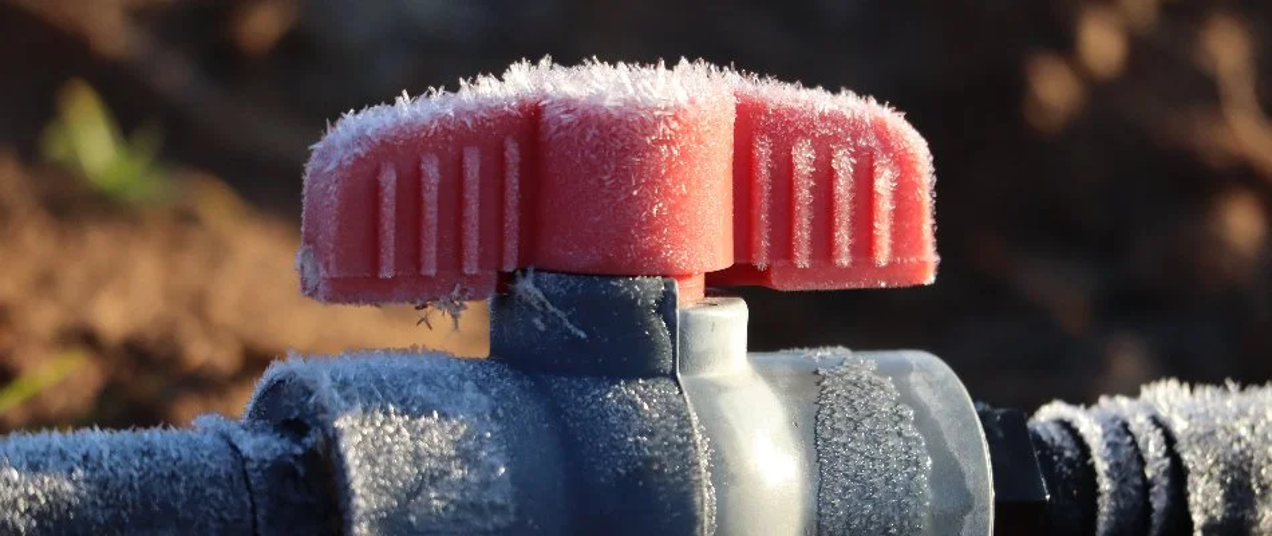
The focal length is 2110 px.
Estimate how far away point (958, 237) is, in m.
0.533
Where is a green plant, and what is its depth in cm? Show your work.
Pixel: (103, 148)
Edge pixels: (58, 110), (165, 196)
Apparent size = √((165 − 58)² + (196 − 110)²) = 137 px
True size ≈ 3.0 cm
Distance = focal length × true size / apparent size = 2110 × 3.0 / 137 = 46.2 cm
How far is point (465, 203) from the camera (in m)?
0.140
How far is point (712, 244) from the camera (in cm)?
14.4
